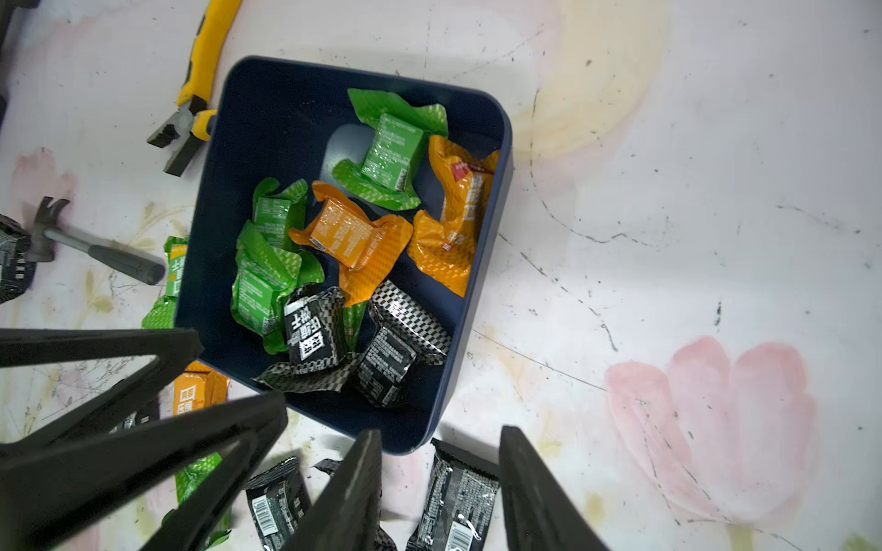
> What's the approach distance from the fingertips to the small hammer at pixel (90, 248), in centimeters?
20.3 centimeters
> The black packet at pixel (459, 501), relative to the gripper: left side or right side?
right
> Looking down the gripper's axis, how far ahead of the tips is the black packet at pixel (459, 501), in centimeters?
5.6 centimeters
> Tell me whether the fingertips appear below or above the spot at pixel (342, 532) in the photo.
above
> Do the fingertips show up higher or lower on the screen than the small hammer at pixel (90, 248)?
lower
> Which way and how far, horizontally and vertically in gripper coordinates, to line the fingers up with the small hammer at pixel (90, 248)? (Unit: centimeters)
32.8 centimeters to the left; 2.4 centimeters down
